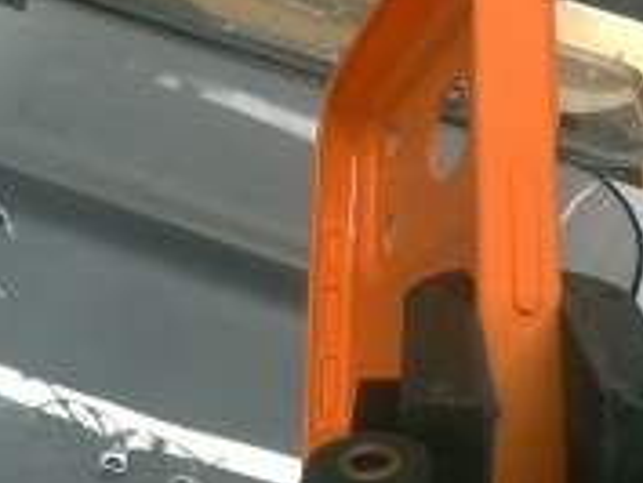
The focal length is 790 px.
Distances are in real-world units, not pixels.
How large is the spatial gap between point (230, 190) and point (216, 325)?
0.051m

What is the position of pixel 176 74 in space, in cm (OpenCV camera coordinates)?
(-5.2, -6.1, 30.8)

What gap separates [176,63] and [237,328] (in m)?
0.111

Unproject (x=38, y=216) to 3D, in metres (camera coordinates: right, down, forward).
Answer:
(-0.093, -0.008, 0.280)

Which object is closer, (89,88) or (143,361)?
(143,361)

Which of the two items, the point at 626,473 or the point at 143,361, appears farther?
the point at 143,361

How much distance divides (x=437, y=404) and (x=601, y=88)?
249 millimetres

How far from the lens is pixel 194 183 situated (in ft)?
0.934

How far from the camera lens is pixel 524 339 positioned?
9.0 cm

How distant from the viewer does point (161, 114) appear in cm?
29.9

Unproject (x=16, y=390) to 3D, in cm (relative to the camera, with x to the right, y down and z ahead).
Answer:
(-9.1, 4.6, 25.0)

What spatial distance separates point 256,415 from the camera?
0.243 meters

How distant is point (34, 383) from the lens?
0.251 meters

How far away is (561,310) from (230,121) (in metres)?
0.220

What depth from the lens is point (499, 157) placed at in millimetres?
98

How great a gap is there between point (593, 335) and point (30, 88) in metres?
0.267

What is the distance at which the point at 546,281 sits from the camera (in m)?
0.093

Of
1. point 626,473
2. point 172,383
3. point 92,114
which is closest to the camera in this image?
point 626,473

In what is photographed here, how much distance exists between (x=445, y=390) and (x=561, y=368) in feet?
0.068

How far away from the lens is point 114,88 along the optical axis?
30.5 cm

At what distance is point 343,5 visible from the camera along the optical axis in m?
0.337

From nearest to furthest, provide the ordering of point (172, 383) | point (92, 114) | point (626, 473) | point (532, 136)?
1. point (626, 473)
2. point (532, 136)
3. point (172, 383)
4. point (92, 114)

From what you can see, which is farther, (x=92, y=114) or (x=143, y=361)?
(x=92, y=114)
